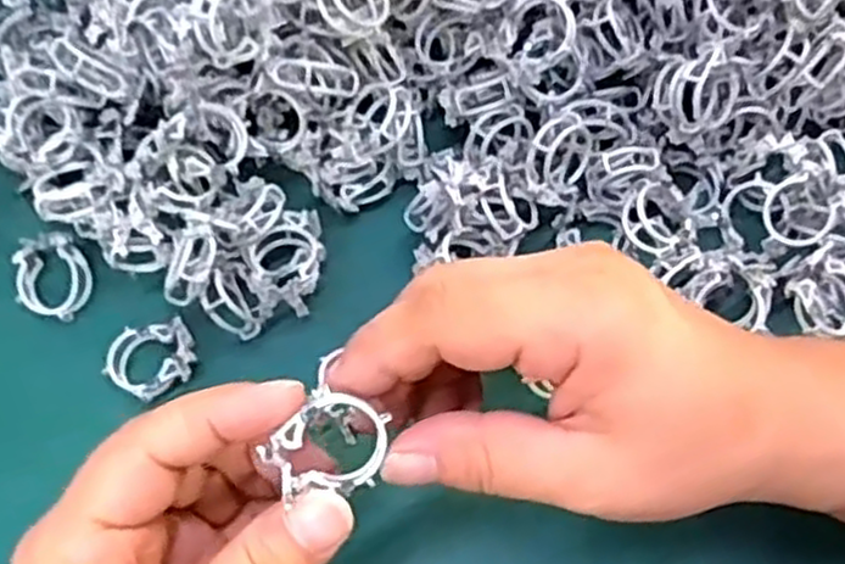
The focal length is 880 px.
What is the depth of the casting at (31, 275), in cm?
32.3
